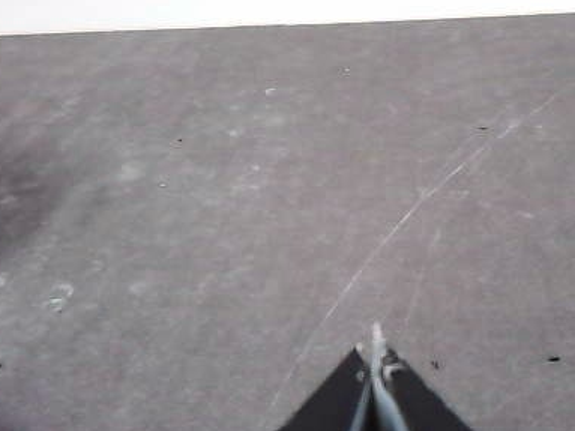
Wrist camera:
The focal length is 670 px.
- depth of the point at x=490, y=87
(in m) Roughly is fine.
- 0.55 m
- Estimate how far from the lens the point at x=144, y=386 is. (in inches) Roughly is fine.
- 12 in
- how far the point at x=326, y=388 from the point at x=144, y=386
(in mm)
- 210 mm
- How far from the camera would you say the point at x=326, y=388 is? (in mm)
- 108 mm
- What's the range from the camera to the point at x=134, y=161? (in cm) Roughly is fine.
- 49 cm
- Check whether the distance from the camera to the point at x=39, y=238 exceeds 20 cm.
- yes
